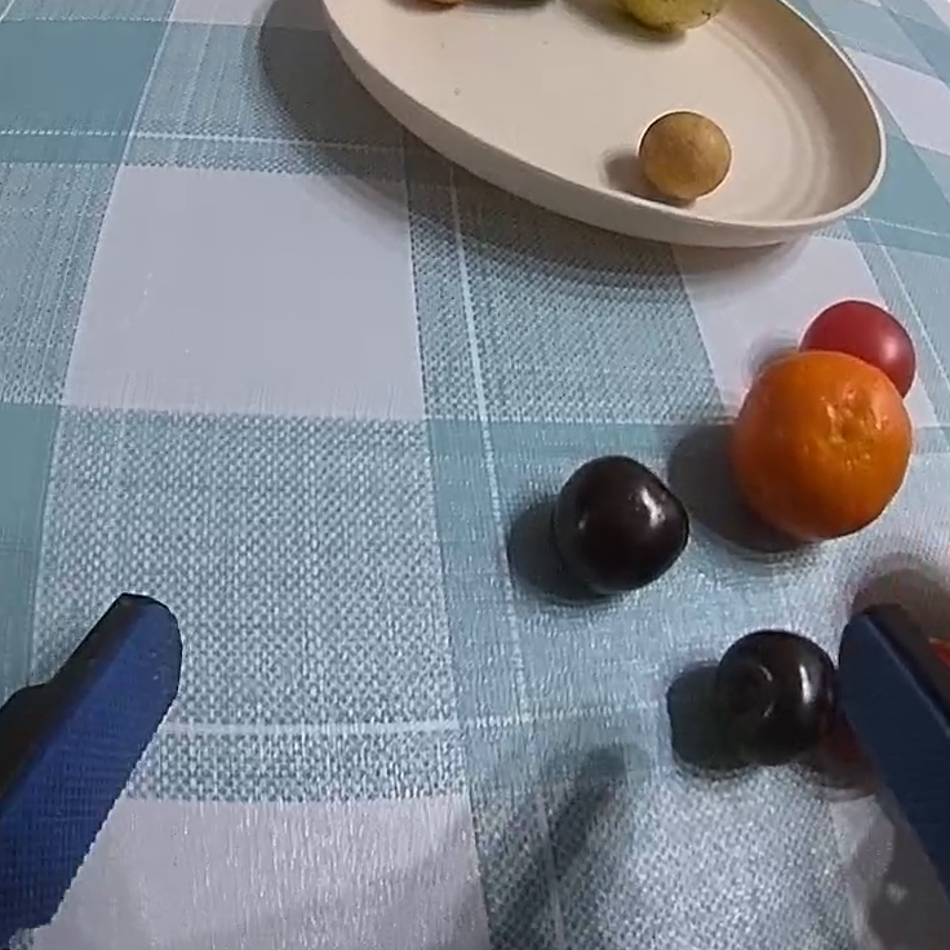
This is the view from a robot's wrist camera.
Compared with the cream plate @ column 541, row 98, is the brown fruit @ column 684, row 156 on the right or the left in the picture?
right

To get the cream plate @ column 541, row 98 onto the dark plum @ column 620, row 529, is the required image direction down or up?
down

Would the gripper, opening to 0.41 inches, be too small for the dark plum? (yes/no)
yes

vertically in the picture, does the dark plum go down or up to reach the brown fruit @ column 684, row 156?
up

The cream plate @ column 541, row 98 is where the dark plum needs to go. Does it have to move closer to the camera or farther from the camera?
farther

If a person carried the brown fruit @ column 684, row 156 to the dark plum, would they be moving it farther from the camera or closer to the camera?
closer

